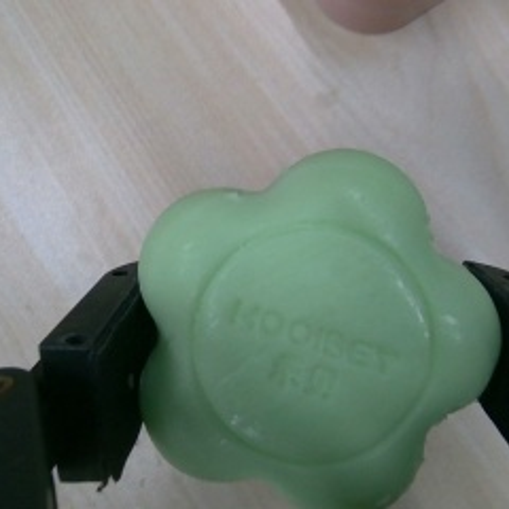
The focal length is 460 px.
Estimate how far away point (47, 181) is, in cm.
15.2
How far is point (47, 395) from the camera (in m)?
0.07
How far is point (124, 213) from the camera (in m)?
0.15
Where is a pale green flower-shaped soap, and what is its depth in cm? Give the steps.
Pixel: (329, 344)
Edges: (160, 329), (497, 329)
Apparent size = 497 - 160 = 337 px
True size ≈ 5.5 cm
Distance from the camera = focal length · true size / apparent size = 460 · 5.5 / 337 = 7.5 cm
